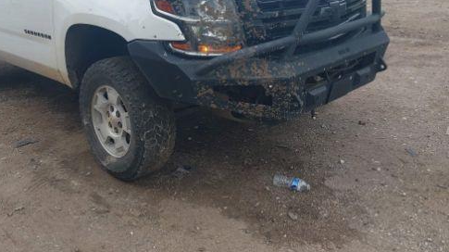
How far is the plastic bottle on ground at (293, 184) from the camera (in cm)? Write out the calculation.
Edge pixels: (272, 178), (310, 187)
Real size ≈ 24.8 cm
Apparent size = √((310 − 272)² + (187 − 178)²) = 39 px
Focal length ≈ 510 px
Distance from the camera = focal length × real size ÷ apparent size = 510 × 24.8 ÷ 39 = 324.3 cm
